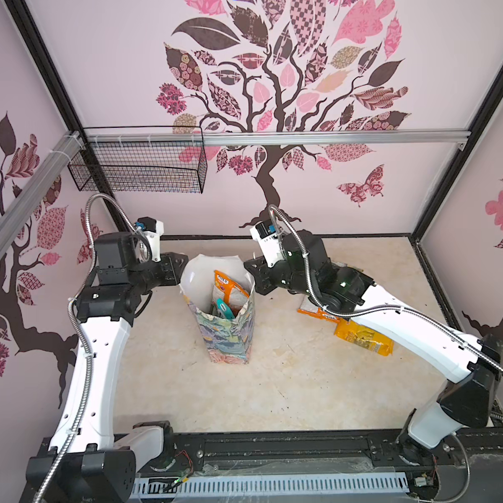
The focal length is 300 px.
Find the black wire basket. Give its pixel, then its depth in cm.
(166, 168), 81.9 cm
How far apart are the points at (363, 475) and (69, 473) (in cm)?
63.7
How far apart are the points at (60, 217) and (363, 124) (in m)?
0.932
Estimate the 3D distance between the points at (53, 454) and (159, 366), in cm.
53.8
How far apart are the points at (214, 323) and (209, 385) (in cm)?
26.3
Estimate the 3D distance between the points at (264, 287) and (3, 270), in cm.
56.9
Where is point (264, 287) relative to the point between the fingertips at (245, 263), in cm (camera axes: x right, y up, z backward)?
4.4, -4.9, 8.5
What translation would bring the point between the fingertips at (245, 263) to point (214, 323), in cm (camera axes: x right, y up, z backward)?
-7.2, -14.1, -0.4
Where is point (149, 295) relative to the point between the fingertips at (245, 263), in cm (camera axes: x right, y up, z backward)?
-19.4, -6.7, 8.5
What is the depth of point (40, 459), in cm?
36.5
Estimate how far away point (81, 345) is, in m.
0.440
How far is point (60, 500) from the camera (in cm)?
39.1
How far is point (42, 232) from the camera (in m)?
0.783
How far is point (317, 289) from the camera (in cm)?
53.6
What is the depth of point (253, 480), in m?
0.719
